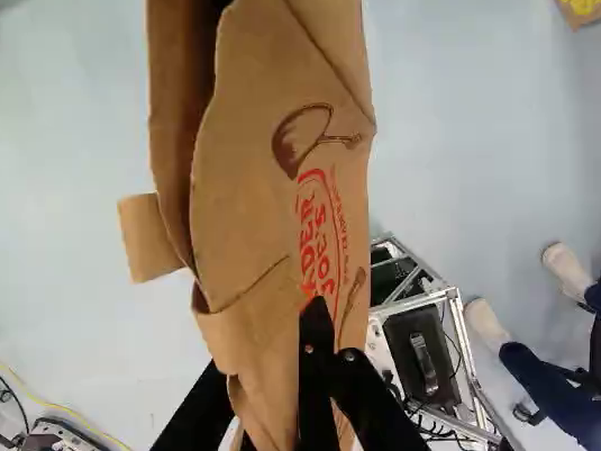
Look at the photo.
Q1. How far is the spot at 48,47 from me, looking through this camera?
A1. 102.1 cm.

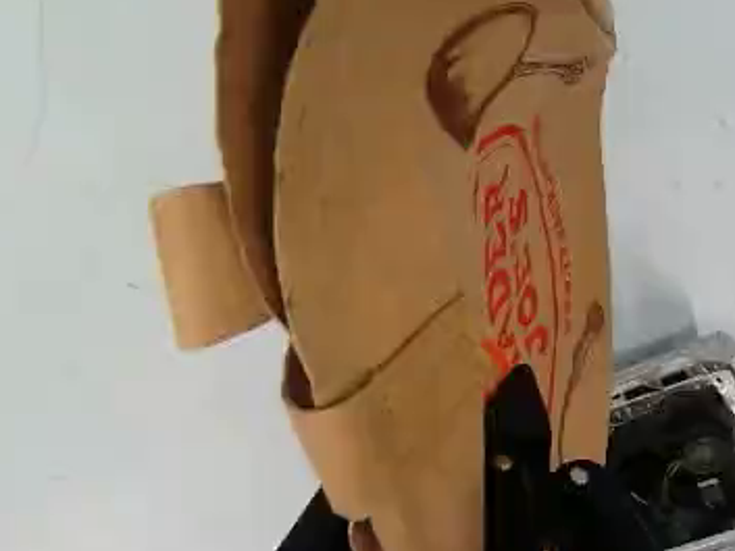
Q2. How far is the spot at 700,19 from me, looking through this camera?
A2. 46.0 cm.

